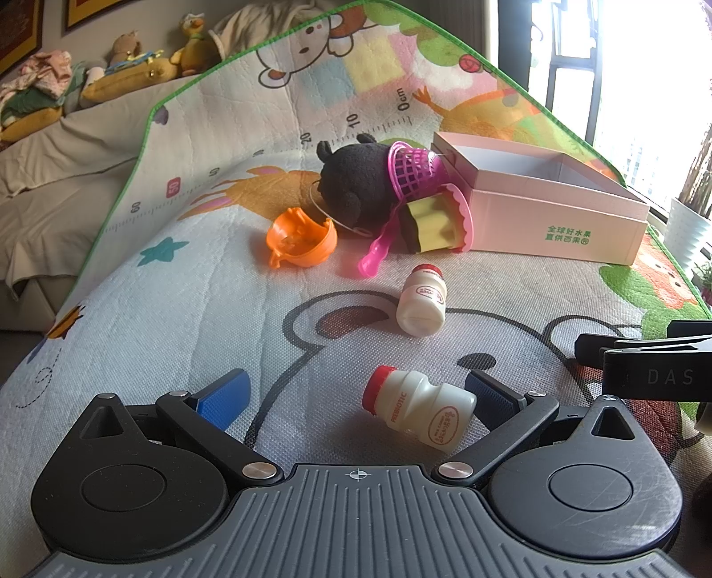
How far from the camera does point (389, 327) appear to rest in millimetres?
190

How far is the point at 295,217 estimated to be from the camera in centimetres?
24.6

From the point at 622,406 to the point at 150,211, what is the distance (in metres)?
0.75

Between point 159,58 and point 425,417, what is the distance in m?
1.48

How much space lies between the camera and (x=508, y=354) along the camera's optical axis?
0.17m

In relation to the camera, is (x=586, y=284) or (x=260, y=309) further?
(x=586, y=284)

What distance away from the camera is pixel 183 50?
3.079 feet

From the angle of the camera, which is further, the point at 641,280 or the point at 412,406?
the point at 641,280

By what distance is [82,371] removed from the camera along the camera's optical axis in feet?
0.46

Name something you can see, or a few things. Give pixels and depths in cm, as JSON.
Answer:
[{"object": "yellow toy cup", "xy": [434, 222], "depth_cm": 22.8}, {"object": "black plush toy", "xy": [356, 182], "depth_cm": 26.1}, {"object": "orange shell", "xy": [303, 240], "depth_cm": 23.5}, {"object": "white red-capped yogurt bottle", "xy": [421, 411], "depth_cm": 12.0}, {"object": "pink spoon", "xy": [378, 249], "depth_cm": 24.1}, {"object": "pink cardboard box", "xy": [552, 227], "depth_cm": 24.1}]

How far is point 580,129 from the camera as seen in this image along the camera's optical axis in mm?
2254

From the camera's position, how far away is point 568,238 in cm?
24.5

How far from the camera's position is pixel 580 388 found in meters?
0.15

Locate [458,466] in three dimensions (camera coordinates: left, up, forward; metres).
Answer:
(-0.022, -0.037, 0.062)

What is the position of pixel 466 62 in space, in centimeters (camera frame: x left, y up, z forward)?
(-20.2, 43.1, 48.6)

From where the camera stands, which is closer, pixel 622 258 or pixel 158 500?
pixel 158 500
